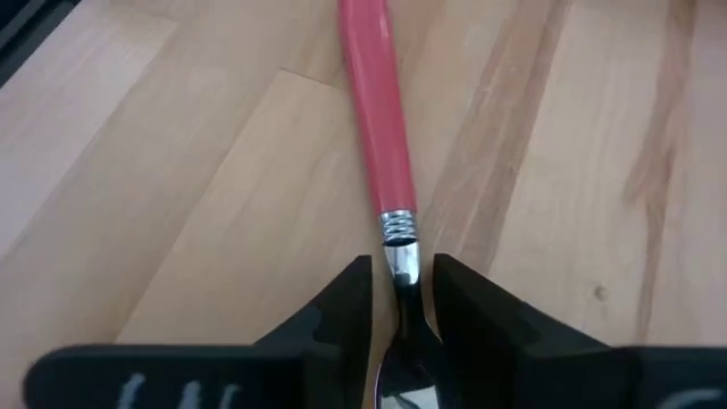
The 3D distance between the surface at (191, 34) and the surface at (250, 211) comes to 7 centimeters.
From the lens, the surface at (250, 211) is about 11 centimeters away.
The camera is separated from the surface at (529, 315) by 7 centimeters.
The distance from the surface at (443, 300) to the surface at (273, 191) is 6 centimeters.
